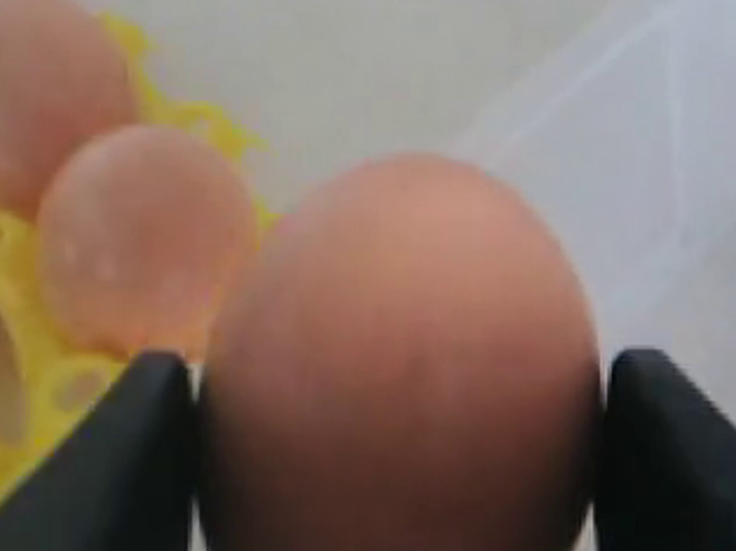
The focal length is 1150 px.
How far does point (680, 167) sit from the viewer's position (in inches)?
10.73

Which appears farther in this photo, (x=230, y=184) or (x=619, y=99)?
(x=619, y=99)

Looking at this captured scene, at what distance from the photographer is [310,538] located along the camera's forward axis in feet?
0.357

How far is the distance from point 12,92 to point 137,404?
16.2cm

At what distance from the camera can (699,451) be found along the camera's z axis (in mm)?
96

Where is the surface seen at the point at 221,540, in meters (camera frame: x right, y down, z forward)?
(-0.014, 0.025, 0.115)

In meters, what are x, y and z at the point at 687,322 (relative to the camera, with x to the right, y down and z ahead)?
(0.067, 0.010, 0.245)

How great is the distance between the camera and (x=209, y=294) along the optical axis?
22.6 cm

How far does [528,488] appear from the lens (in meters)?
0.108

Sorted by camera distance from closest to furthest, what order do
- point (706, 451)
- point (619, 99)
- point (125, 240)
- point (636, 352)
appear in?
1. point (706, 451)
2. point (636, 352)
3. point (125, 240)
4. point (619, 99)

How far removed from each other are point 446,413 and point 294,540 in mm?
18

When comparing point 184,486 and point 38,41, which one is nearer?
point 184,486

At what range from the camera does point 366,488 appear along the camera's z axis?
4.17 inches

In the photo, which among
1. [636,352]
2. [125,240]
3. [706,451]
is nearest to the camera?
[706,451]

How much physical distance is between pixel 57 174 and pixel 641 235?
0.130 metres

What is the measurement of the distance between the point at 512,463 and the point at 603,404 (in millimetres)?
15

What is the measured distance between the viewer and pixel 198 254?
0.225m

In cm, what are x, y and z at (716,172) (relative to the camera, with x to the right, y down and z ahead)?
(8.2, -2.4, 26.9)

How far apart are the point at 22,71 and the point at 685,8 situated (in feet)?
0.570

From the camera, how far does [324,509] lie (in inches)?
4.23

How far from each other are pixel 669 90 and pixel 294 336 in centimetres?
20.6

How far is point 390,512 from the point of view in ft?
0.349

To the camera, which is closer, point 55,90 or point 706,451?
point 706,451
